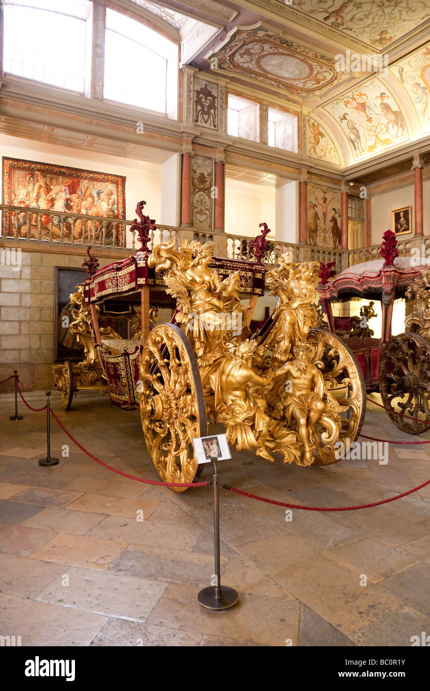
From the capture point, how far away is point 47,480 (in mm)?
3771

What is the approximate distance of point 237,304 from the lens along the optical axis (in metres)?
3.64

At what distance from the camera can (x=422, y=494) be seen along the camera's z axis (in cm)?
349

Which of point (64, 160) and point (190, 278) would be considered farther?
point (64, 160)

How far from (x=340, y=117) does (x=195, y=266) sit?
14.5 m

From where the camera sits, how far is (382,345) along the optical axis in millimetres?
6012

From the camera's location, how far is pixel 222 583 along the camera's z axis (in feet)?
7.17

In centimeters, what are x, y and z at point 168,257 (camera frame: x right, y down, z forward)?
(-41, -76, 360)

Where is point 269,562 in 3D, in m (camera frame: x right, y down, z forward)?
(0.31, 1.25, 2.38)

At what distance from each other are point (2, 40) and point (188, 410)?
11.2 metres

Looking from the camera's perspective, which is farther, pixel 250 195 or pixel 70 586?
pixel 250 195

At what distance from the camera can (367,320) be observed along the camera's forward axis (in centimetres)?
965

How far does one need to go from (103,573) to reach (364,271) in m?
6.23

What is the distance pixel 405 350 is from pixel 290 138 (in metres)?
11.9

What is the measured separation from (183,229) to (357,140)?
324 inches

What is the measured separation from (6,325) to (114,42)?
8.69m

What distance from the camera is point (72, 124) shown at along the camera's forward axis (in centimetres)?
1052

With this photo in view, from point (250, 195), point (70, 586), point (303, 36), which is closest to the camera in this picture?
point (70, 586)

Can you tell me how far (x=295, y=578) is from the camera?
7.27 feet

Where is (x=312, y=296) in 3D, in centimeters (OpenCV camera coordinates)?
(84, -43, 357)

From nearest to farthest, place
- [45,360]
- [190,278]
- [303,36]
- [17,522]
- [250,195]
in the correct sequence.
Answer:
1. [17,522]
2. [190,278]
3. [45,360]
4. [303,36]
5. [250,195]

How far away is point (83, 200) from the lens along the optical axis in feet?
42.9

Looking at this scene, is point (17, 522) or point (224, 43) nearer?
point (17, 522)
